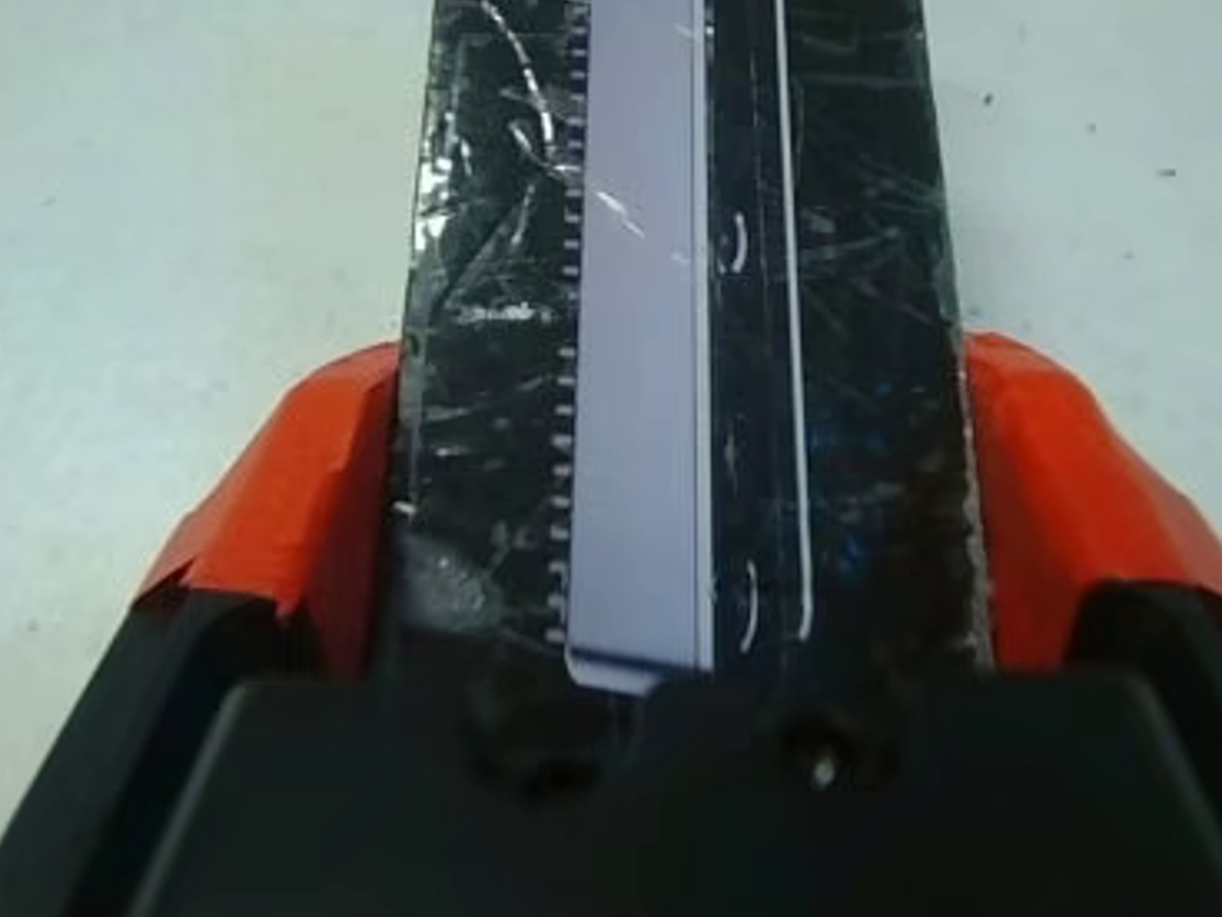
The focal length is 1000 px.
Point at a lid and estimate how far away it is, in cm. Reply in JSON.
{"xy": [685, 54], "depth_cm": 12.6}
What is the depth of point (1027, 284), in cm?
15.3
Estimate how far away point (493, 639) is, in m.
0.097
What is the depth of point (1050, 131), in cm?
17.0
